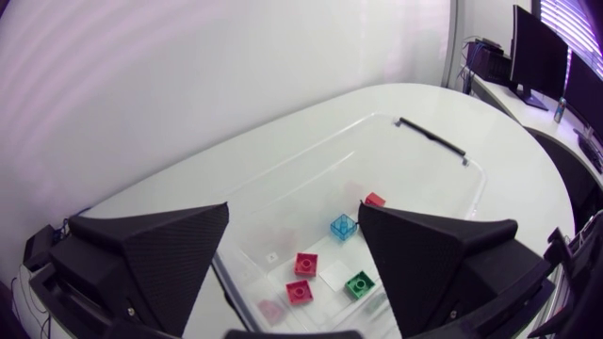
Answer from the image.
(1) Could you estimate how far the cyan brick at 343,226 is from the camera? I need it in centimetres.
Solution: 33.3 centimetres
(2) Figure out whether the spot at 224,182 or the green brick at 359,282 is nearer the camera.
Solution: the green brick at 359,282
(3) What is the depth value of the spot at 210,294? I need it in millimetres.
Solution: 269 millimetres
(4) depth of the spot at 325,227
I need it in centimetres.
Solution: 32.5 centimetres
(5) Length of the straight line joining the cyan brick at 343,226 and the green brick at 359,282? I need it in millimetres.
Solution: 104 millimetres
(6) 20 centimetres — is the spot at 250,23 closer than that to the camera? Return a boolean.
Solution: false
